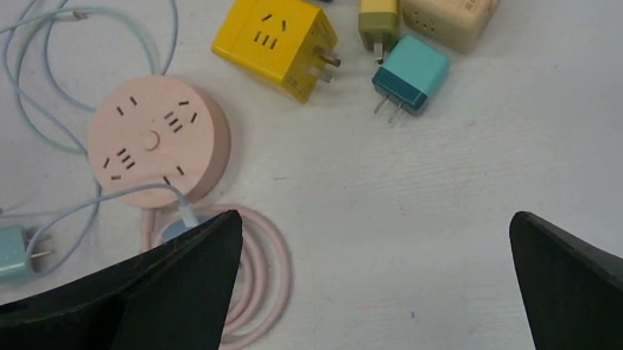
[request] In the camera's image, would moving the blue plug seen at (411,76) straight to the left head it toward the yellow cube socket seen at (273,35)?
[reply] yes
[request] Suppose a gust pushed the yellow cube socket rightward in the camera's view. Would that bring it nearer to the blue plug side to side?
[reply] yes
